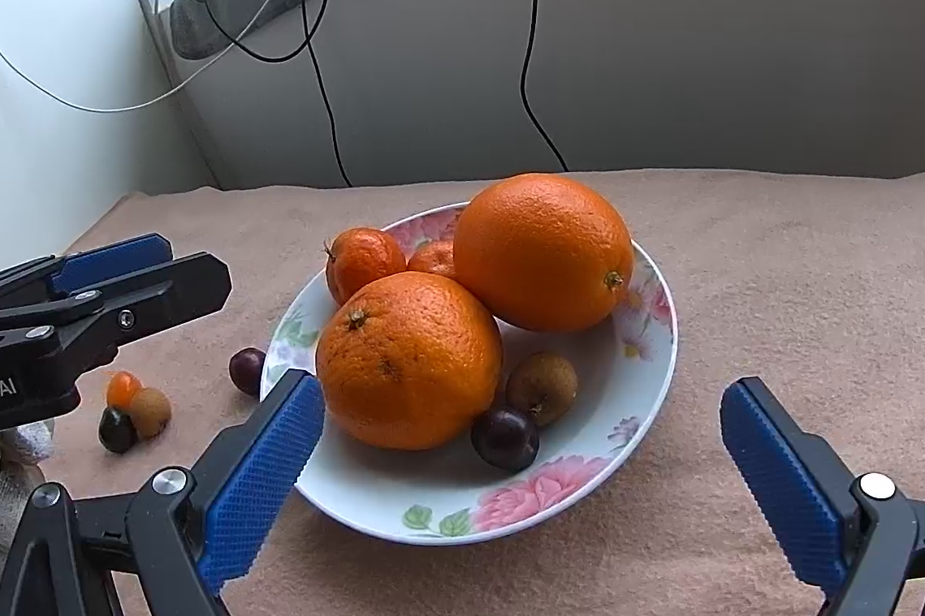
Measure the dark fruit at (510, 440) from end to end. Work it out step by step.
Real span ≈ 2.5 cm
Endpoints: (473, 422), (537, 454)
Span in pixels = √((537 - 473)² + (454 - 422)²) = 72 px
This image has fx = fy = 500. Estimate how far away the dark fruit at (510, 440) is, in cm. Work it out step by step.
Distance from the camera = focal length · real span / span in pixels = 500 · 2.5 / 72 = 17.4 cm
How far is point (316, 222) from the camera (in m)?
0.346
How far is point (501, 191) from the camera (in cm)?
19.7
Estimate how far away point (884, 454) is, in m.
0.144
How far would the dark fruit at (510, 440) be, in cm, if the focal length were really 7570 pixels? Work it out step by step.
Distance from the camera = focal length · real span / span in pixels = 7570 · 2.5 / 72 = 262.8 cm
